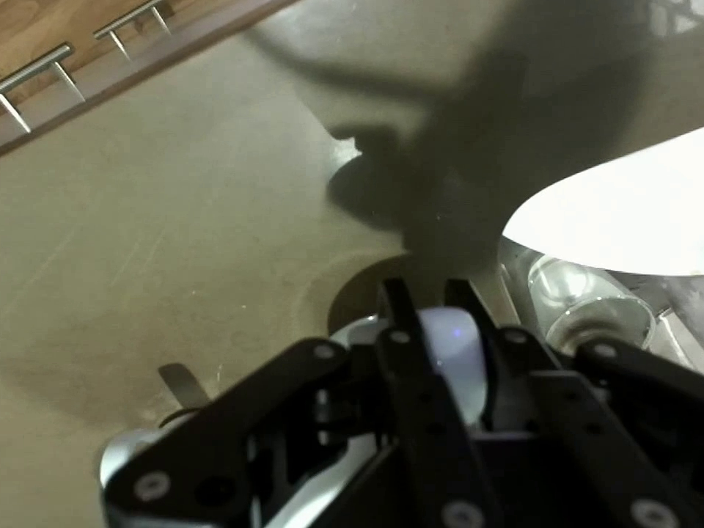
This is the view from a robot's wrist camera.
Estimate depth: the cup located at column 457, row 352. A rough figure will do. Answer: 14 centimeters
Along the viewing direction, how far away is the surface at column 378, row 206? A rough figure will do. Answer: 21 centimeters
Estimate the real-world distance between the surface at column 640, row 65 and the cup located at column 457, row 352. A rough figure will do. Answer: 11 centimeters
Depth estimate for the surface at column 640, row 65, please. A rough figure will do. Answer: 18 centimeters
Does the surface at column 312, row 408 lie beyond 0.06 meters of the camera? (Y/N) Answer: Y
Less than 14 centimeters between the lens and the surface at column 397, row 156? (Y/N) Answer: N
